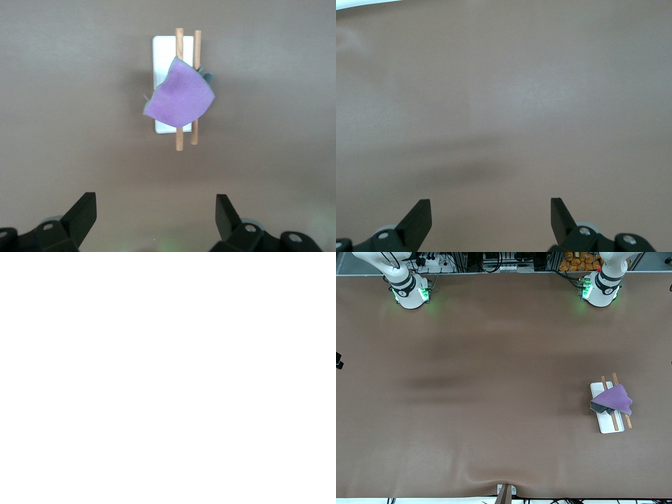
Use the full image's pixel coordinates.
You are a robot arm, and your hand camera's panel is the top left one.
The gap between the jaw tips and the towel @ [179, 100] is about 261 mm.
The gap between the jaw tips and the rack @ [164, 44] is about 412 mm.
